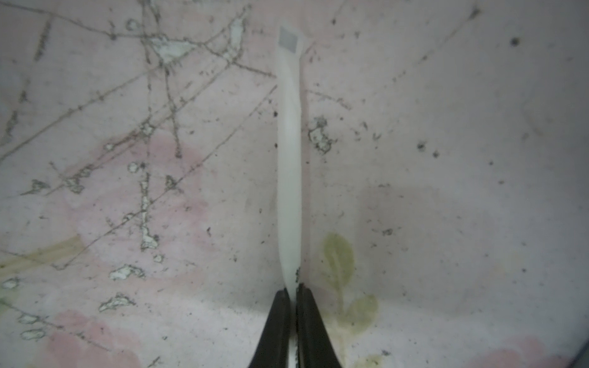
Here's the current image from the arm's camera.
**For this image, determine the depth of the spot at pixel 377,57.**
about 7.6 centimetres

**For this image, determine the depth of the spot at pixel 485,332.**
about 10.1 centimetres

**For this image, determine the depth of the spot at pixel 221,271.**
about 9.8 centimetres

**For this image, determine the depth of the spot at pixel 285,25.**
about 7.5 centimetres

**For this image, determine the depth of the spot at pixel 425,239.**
about 9.1 centimetres

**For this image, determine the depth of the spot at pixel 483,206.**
about 8.7 centimetres

